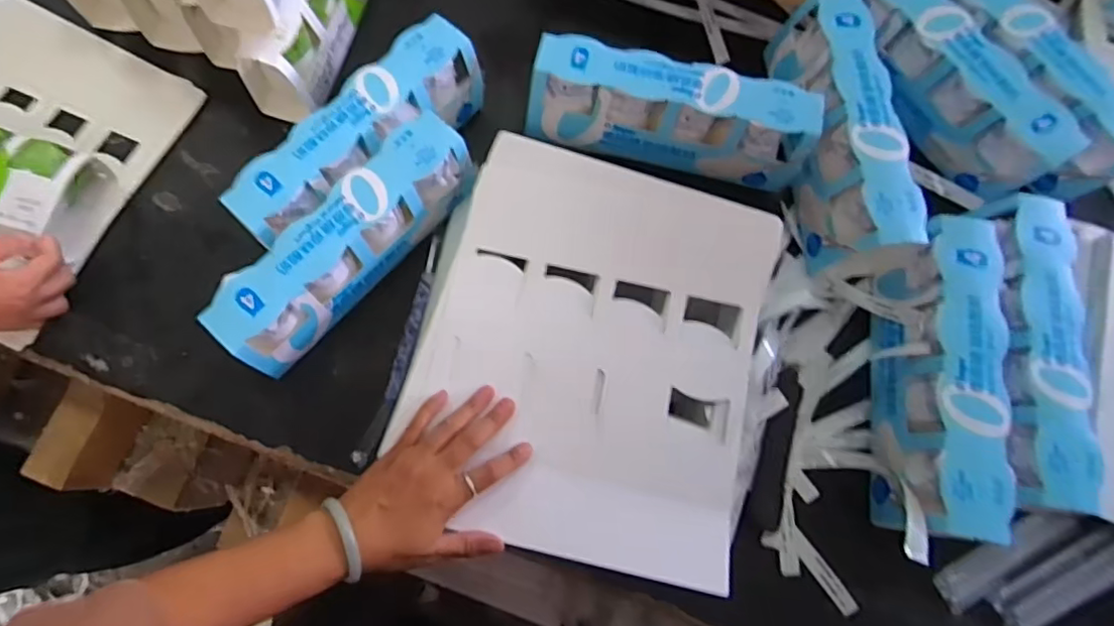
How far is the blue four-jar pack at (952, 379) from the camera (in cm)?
53.6
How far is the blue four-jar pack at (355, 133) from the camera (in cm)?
58.3
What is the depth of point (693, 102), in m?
0.561
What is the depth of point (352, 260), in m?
0.521
